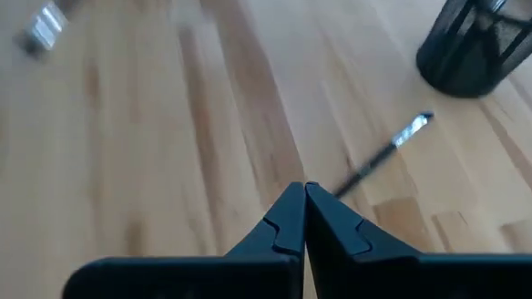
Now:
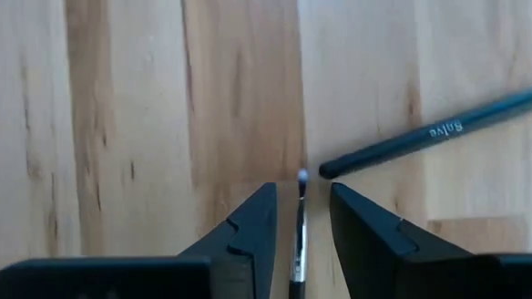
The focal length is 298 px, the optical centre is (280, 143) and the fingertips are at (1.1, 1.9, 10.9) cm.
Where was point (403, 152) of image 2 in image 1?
[350, 183]
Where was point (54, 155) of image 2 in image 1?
[199, 212]
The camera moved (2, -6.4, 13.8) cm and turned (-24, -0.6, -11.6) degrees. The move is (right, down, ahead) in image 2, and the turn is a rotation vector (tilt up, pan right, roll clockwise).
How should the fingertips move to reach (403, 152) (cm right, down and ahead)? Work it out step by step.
Same point in image 1: (350, 183)
Lens distortion: small
Corrected for the turn = (350, 183) rotated by (24, 0.6, 11.6) degrees = (358, 71)
Disparity in y = 71 - 152 = -81 px
Pixels from centre = 71 - 143 = -72 px
Depth = (focal length · move down - pixels from centre · move ahead) / disparity = (298 · (-6.4) - (-72) · 13.8) / (-81) = (-1907.2 - (-993.6)) / (-81) = -913.6 / (-81) = 11.3 cm
Right of the camera = (x - centre x) · depth / focal length = (403 - 280) · 11.3 / 298 = 4.7 cm
Down from the camera = (y - centre y) · depth / focal length = (152 - 143) · 11.3 / 298 = 0.3 cm
Offset = (right, down, depth) - fingertips = (4.7, 0.3, 11.3) - (1.1, 1.9, 10.9) = (3.6, -1.6, 0.4) cm
Between the fingers? maybe
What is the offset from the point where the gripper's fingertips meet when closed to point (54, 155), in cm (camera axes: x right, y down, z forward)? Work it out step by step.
Same point in image 1: (199, 212)
Lens distortion: small
Corrected for the turn = (199, 212) rotated by (24, 0.6, 11.6) degrees = (203, 69)
Disparity in x = 203 - 54 = 149 px
Pixels from centre = 203 - 280 = -77 px
Depth = (focal length · move right - pixels from centre · move ahead) / disparity = (298 · 2 - (-77) · 13.8) / 149 = (596 - (-1062.6)) / 149 = 1658.6 / 149 = 11.1 cm
Right of the camera = (x - centre x) · depth / focal length = (54 - 280) · 11.1 / 298 = -8.4 cm
Down from the camera = (y - centre y) · depth / focal length = (155 - 143) · 11.1 / 298 = 0.4 cm
Offset = (right, down, depth) - fingertips = (-8.4, 0.4, 11.1) - (1.1, 1.9, 10.9) = (-9.5, -1.5, 0.2) cm
Between the fingers? no
